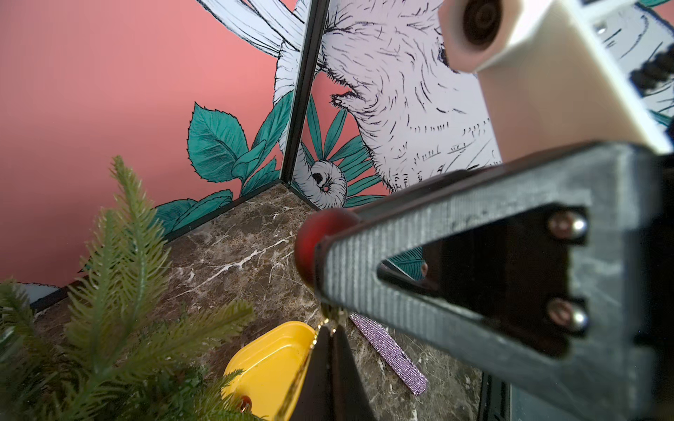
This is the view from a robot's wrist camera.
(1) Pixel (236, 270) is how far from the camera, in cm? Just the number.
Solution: 53.7
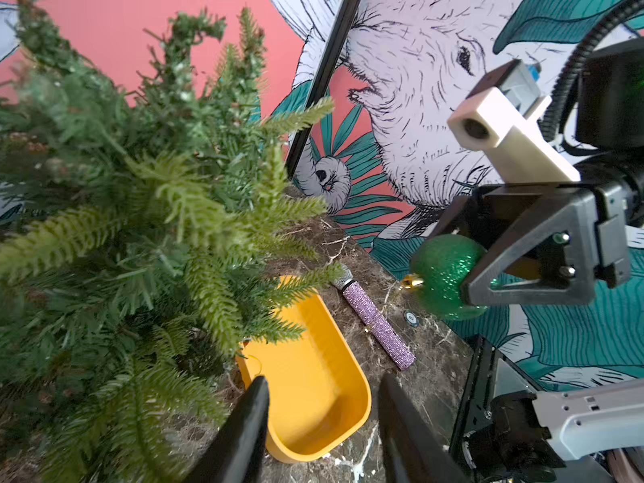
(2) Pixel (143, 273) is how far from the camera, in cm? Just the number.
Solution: 13.3
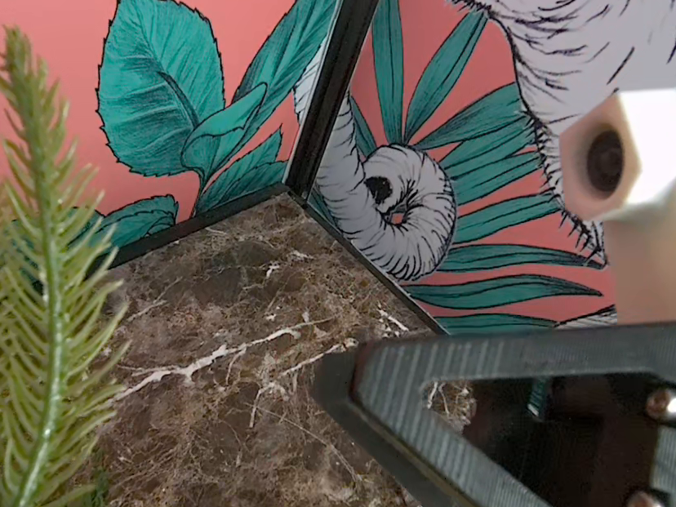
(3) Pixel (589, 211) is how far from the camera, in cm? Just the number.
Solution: 17.7
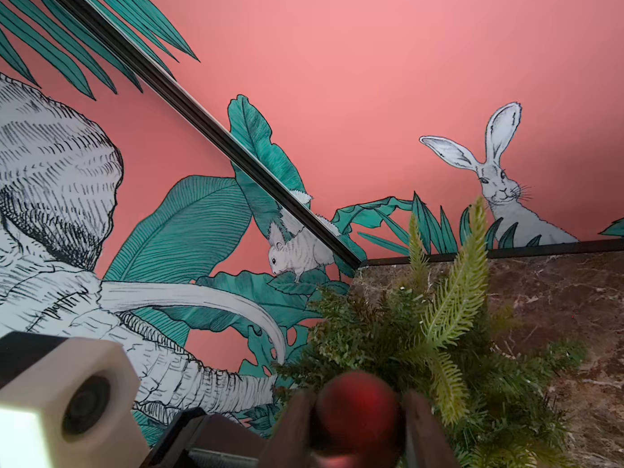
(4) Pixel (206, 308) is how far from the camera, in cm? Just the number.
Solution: 75.4
